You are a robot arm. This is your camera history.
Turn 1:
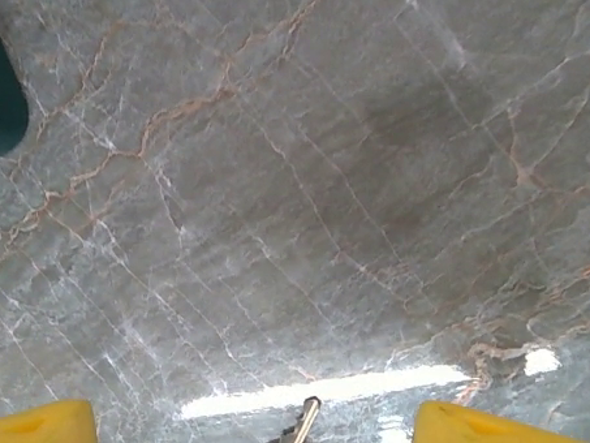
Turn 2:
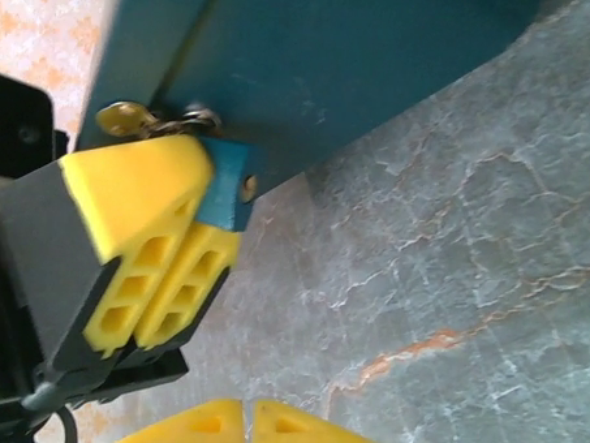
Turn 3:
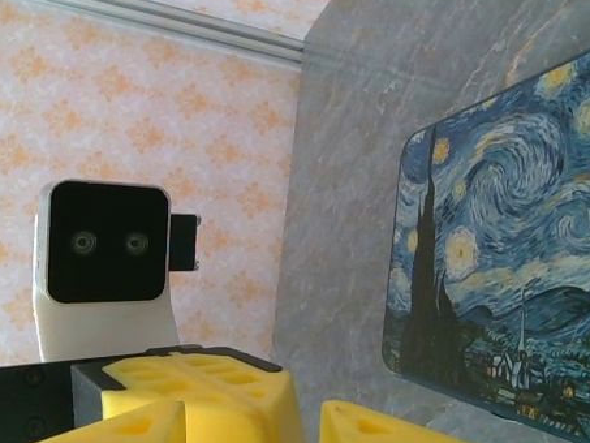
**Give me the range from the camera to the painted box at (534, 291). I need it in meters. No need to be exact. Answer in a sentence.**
Relative to the camera, the painted box at (534, 291) sits at a depth of 0.18 metres.

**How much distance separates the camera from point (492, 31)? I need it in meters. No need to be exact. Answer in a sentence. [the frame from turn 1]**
Point (492, 31) appears at a camera distance of 0.11 metres.

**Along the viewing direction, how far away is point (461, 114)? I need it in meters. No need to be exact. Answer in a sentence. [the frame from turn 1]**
The depth of point (461, 114) is 0.11 metres.

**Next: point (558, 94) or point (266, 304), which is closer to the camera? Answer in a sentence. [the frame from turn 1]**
Between point (558, 94) and point (266, 304), the lens is nearest to point (558, 94).

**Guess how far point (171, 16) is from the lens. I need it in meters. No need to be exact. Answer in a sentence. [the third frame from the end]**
Point (171, 16) appears at a camera distance of 0.13 metres.

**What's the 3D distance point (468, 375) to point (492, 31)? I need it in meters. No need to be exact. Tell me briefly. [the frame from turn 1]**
Straight-line distance, point (468, 375) to point (492, 31): 0.08 metres.

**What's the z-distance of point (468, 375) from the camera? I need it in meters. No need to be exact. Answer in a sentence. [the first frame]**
Point (468, 375) sits 0.12 metres from the camera.

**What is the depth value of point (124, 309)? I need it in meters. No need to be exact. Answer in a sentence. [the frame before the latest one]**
Point (124, 309) appears at a camera distance of 0.14 metres.

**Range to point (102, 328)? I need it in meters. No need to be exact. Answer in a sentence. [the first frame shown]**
From where the picture was taken, point (102, 328) is about 0.15 metres away.

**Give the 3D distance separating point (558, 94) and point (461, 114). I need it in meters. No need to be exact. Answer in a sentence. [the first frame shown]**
Going straight from point (558, 94) to point (461, 114) covers 0.02 metres.

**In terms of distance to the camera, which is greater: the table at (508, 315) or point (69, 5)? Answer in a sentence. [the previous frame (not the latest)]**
Given the table at (508, 315) and point (69, 5), the farther one from the lens is point (69, 5).

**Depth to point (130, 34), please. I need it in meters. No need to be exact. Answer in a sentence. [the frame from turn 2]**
Point (130, 34) lies at roughly 0.12 metres from the camera.

